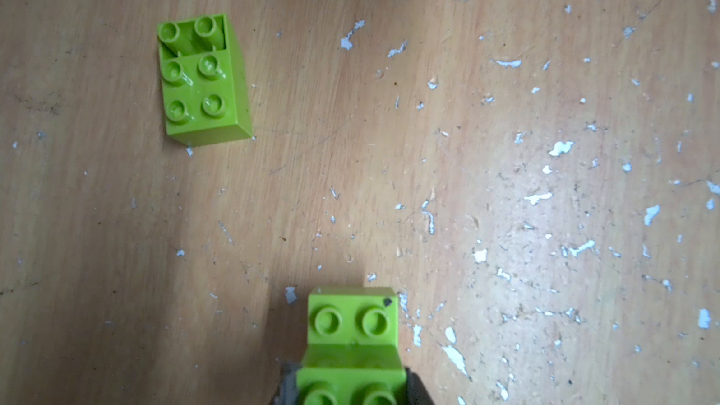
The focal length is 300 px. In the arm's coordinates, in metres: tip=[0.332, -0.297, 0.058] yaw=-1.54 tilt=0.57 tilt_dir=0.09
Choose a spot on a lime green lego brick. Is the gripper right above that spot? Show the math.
Lime green lego brick: pixel (204, 85)
Where the gripper would land: (345, 387)
Gap right in the image ≈ -0.059 m
Gap up in the image ≈ 0.105 m
Image right, in the arm's axes = (cos(yaw), sin(yaw)) = (cos(-1.54), sin(-1.54)) = (0.031, -1.000)
Image up, in the arm's axes = (-sin(yaw), cos(yaw)) = (1.000, 0.031)
Move = gap right × image right + gap up × image up = -0.059 × (0.031, -1.000) + 0.105 × (1.000, 0.031) = (0.103, 0.062) m
New position = tip + move = (0.332, -0.297) + (0.103, 0.062) = (0.435, -0.235) m
Distance to move = √(0.103² + 0.062²) = 0.120 m
Lined up (within 0.02 m)? 0.120 ≥ 0.02, so no
